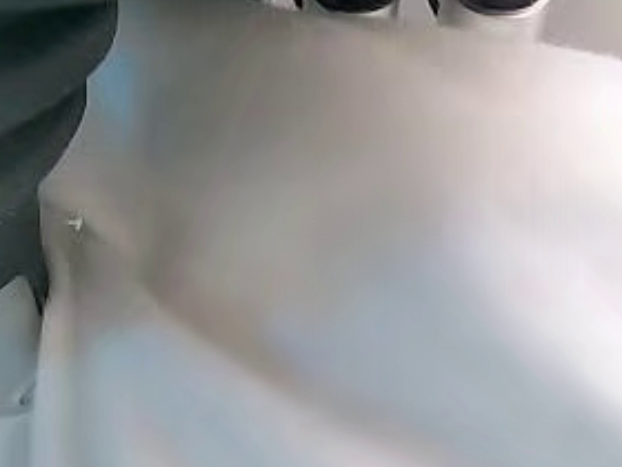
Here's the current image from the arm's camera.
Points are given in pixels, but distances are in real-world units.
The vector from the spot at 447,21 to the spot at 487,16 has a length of 7 mm.
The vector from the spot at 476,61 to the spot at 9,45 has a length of 88 mm.
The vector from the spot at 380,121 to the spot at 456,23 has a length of 23 mm.
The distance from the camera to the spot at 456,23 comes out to 127 mm.
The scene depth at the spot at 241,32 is 131 mm.
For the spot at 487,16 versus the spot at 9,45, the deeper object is the spot at 487,16.
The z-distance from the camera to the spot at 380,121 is 121 mm.
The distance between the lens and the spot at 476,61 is 130 mm.
